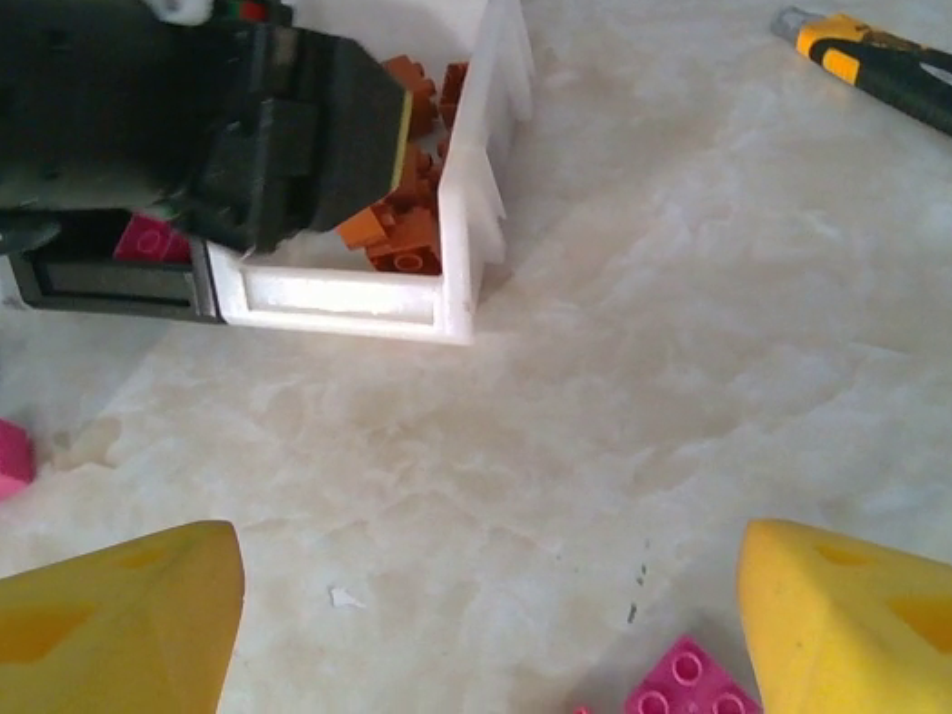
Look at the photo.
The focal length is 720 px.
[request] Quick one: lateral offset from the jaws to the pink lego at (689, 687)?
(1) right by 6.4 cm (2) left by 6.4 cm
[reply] 1
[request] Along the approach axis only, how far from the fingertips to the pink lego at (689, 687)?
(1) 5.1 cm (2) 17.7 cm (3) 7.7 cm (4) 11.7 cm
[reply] 3
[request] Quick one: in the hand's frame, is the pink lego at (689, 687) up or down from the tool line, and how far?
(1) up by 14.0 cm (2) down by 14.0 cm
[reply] 2
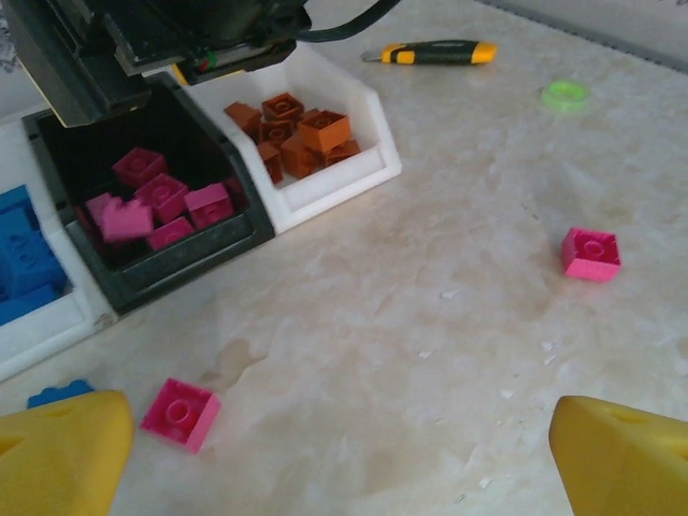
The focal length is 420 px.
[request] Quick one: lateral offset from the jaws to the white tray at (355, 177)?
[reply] right by 1.2 cm
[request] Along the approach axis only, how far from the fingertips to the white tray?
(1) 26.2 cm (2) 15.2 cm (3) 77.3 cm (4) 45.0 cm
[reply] 1
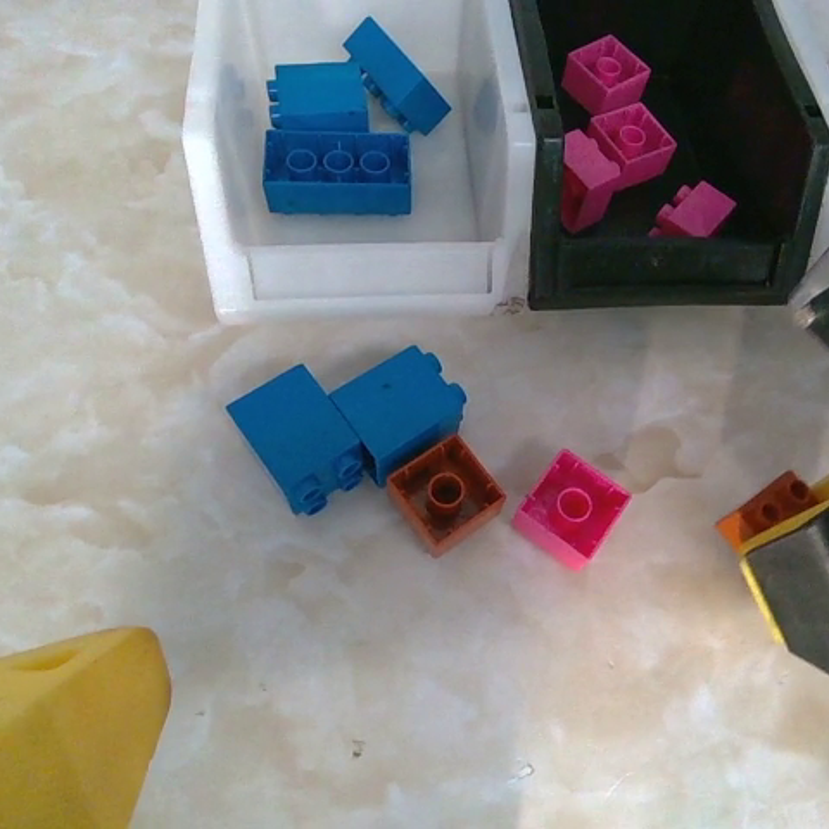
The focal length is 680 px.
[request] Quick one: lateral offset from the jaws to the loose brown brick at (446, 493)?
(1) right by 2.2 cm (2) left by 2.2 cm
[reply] 2
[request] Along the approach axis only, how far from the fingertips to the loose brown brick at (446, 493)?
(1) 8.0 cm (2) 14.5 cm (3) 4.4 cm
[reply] 2
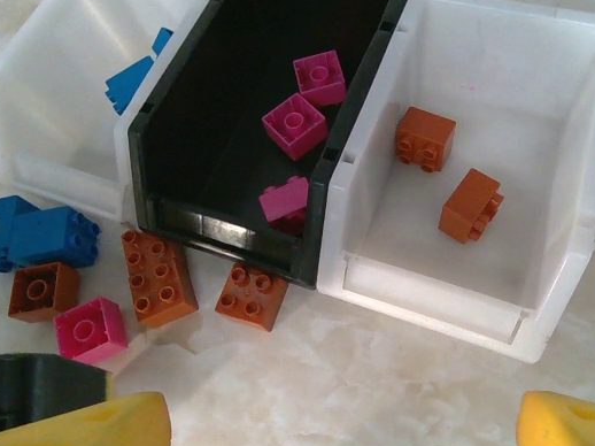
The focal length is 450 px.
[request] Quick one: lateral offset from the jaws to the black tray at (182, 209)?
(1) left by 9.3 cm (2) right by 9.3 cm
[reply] 1
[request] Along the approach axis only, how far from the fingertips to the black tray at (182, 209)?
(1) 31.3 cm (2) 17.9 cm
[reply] 2
